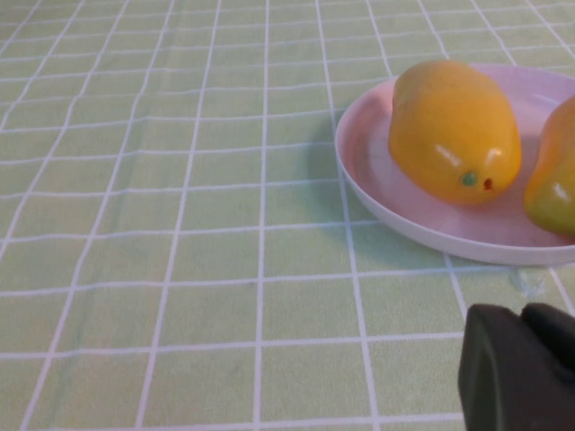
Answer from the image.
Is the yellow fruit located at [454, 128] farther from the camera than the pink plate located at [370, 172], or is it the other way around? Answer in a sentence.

Of the yellow fruit located at [454, 128] and the pink plate located at [370, 172], the one sitting further away is the pink plate.

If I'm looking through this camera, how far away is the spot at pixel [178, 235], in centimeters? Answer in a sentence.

Along the camera's viewing axis, the spot at pixel [178, 235] is 32.8 cm out.

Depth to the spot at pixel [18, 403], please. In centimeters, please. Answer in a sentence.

The depth of the spot at pixel [18, 403] is 25.2 cm.

